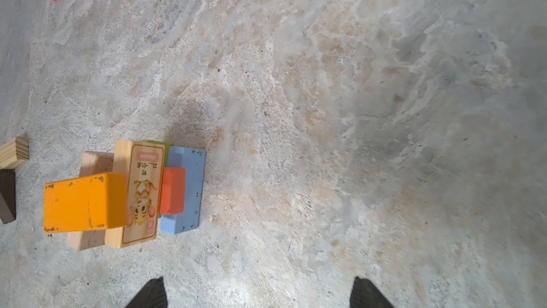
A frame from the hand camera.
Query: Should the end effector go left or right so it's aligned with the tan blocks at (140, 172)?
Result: left
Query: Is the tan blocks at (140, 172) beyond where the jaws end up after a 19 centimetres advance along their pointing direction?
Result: nope
